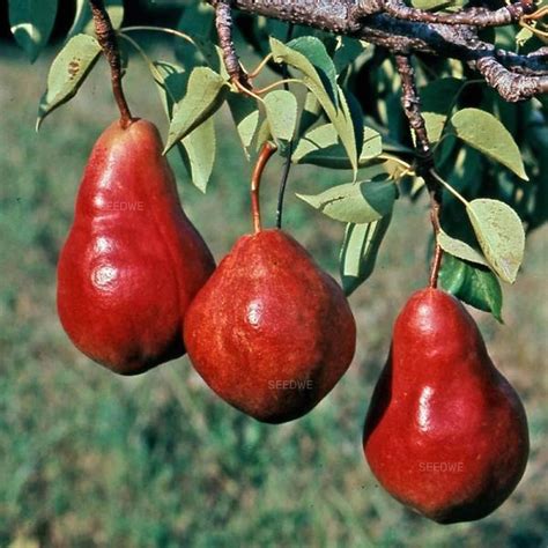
Using depth, how far is the red pear at 130,254 from the green leaf at 326,98 (centimeters)? Answer in JSON. Answer: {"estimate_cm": 11.4}
how far away is the red pear at 130,254 from the camera in this shot
(Unit: centimeters) Answer in JSON. Answer: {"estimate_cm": 88.0}
So how far away from us is the green leaf at 326,98 in this picture (centimeters)? Answer in JSON. Answer: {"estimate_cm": 82.6}
is pixel 449,416 further away than 50 centimetres from cam
Answer in JSON. Answer: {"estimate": true}
